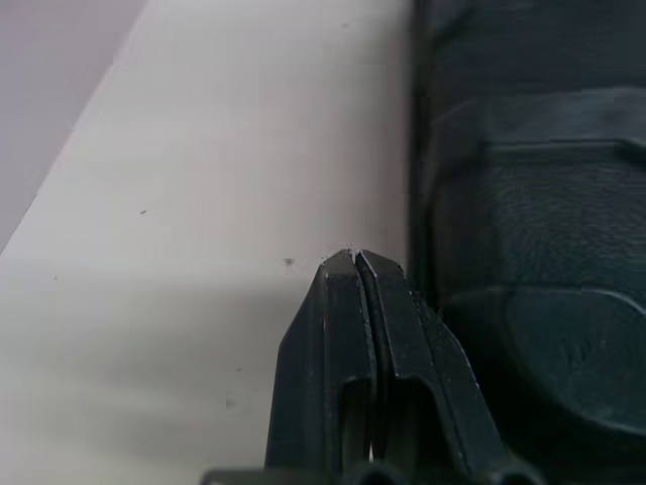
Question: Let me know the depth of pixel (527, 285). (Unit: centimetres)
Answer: 7.1

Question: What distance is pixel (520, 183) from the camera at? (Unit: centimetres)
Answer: 8.4

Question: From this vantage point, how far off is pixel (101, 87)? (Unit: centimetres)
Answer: 18.8

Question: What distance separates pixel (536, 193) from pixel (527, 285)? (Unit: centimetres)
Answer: 2.2

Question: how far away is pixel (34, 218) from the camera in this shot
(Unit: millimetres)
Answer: 158

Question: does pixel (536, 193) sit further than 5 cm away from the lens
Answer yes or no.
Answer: Yes

